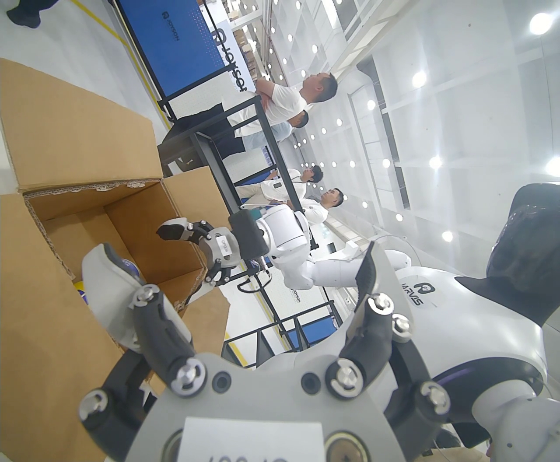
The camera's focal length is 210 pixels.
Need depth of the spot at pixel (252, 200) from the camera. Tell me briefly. The depth of the spot at pixel (252, 200) is 2827 millimetres.
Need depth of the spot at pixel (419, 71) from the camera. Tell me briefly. The depth of the spot at pixel (419, 71) is 3918 millimetres.
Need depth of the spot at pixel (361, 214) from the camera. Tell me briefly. The depth of the spot at pixel (361, 214) is 6688 millimetres.
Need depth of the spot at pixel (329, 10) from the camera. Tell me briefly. The depth of the spot at pixel (329, 10) is 4067 millimetres.
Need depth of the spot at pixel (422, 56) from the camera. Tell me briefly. The depth of the spot at pixel (422, 56) is 3742 millimetres.
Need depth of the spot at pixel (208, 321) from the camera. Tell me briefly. The depth of the spot at pixel (208, 321) is 407 millimetres.
